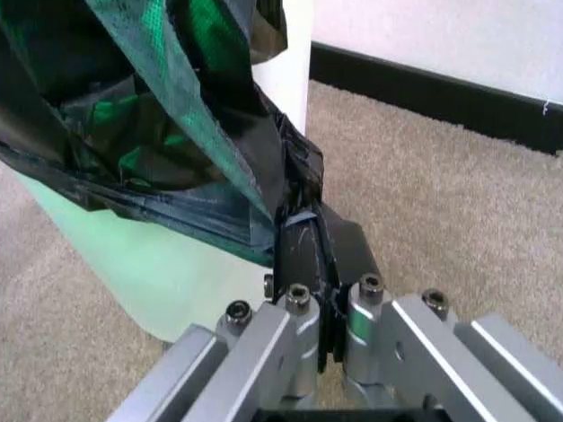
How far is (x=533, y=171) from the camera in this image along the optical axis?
0.379 m

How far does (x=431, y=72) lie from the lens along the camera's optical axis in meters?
0.424

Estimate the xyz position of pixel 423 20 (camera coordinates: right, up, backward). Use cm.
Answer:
(19.3, 19.5, -39.7)

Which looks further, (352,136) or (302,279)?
(352,136)

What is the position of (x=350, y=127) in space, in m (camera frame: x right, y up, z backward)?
(0.106, 0.096, -0.448)

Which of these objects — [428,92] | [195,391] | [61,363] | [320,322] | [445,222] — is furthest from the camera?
[428,92]

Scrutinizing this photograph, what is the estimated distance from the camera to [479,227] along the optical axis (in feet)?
1.105

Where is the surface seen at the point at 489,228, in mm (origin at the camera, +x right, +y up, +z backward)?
(241, -15, -336)

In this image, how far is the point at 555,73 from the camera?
351mm

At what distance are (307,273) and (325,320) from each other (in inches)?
0.54

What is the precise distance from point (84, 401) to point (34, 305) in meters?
0.120

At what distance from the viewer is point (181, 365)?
0.219 ft

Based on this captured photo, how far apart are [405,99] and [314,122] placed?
0.144 m

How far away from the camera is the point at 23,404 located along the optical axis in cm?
25.8

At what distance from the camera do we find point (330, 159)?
414 millimetres

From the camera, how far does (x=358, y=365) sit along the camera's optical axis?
9.1cm

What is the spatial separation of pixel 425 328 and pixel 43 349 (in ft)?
1.172

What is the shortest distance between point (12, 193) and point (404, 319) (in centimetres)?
53.4

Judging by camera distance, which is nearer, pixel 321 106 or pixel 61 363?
pixel 61 363

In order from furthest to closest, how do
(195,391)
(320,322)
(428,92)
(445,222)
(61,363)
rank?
(428,92) → (445,222) → (61,363) → (320,322) → (195,391)

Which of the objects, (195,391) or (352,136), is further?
(352,136)

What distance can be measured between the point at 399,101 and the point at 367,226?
0.202 metres

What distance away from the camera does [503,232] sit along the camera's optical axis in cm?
33.2
